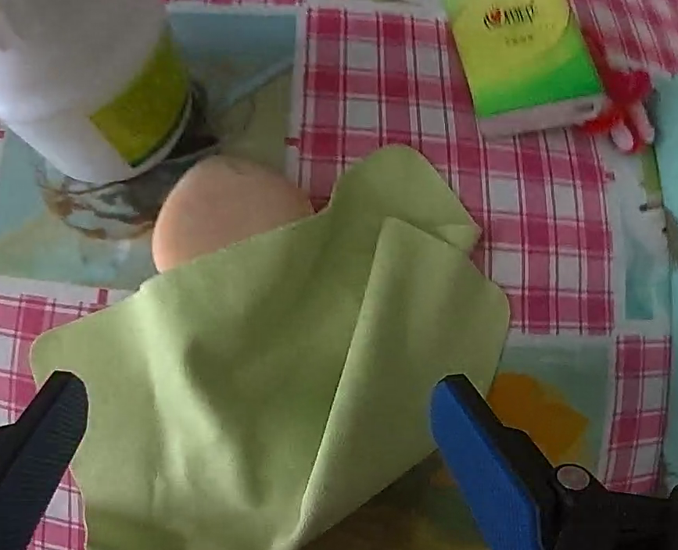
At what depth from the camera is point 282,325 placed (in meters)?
0.141

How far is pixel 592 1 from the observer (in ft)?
0.609

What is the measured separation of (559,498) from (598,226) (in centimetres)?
12.4

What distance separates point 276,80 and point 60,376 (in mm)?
126

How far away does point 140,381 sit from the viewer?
140mm

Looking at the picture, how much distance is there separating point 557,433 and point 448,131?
11.4 centimetres

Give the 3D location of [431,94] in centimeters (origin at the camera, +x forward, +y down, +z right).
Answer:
(16.9, -6.6, 3.6)

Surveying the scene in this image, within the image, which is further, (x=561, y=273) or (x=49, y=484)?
(x=561, y=273)

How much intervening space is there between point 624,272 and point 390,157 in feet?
0.336

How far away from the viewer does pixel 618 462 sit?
6.00 inches

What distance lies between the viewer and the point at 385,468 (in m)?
0.133

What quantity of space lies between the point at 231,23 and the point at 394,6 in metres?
0.067

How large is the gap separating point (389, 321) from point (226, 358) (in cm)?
4.9

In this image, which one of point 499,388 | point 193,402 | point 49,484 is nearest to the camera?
point 49,484

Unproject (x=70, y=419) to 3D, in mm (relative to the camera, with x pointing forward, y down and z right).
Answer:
(93, 34, -59)

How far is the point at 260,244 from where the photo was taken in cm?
13.4

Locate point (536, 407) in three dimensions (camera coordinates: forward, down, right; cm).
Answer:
(15.3, 4.6, 6.9)

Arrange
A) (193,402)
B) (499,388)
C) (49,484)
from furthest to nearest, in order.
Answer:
(499,388), (193,402), (49,484)

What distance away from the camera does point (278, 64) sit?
166 millimetres

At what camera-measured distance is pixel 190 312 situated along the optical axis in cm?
13.1

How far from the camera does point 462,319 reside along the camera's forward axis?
151 mm

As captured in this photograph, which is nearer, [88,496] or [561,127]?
[88,496]
